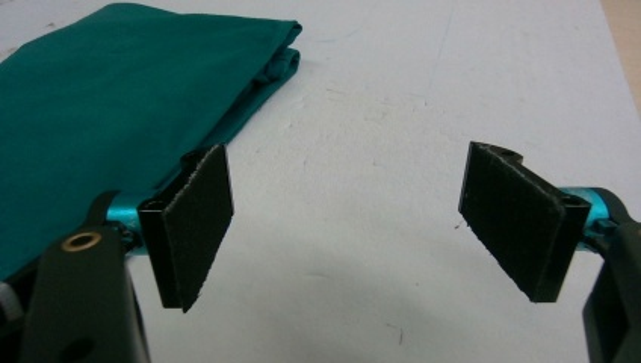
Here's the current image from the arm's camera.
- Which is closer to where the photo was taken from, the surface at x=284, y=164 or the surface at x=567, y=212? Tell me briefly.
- Should be the surface at x=567, y=212.
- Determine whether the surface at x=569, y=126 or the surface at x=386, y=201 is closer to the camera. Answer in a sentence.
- That would be the surface at x=386, y=201.
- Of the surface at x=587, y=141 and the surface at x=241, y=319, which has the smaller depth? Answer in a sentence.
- The nearer one is the surface at x=241, y=319.
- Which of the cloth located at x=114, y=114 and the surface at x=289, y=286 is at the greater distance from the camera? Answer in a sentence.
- I'd go with the cloth located at x=114, y=114.
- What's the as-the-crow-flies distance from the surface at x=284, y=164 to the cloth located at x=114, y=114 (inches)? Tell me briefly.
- Straight line: 4.5 in.
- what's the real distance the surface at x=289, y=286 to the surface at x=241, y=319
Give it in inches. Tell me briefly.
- About 0.9 in apart.
